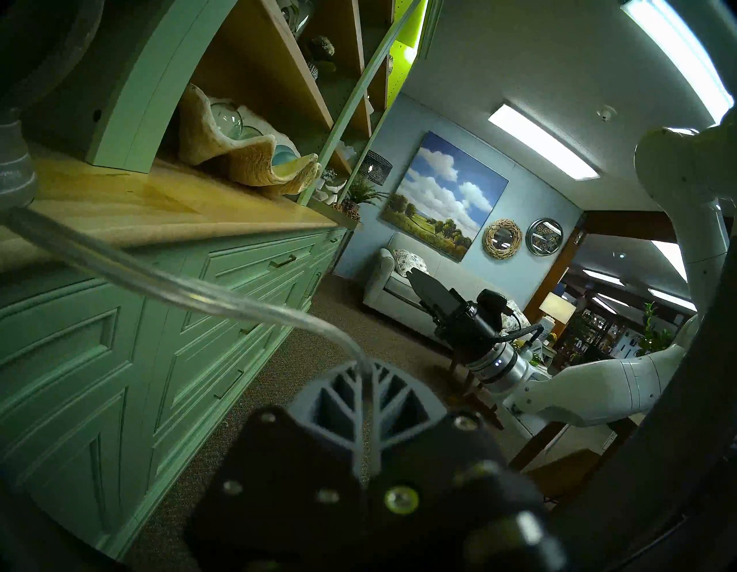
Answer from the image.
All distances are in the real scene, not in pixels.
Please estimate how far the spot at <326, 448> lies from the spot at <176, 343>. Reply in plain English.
The vector from the spot at <326, 448> to the spot at <176, 343> has a length of 44.3 centimeters.
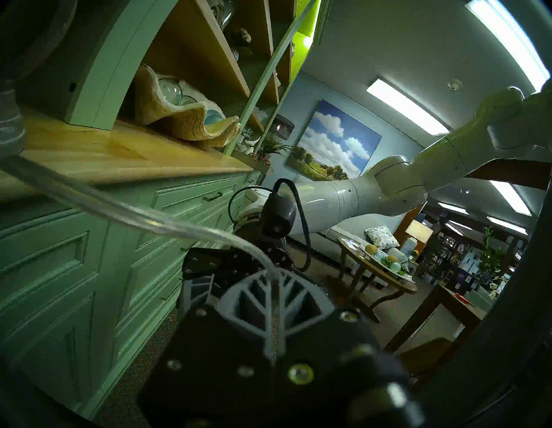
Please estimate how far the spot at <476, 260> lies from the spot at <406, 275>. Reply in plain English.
The vector from the spot at <476, 260> to the spot at <406, 275> has a length of 432.8 centimeters.
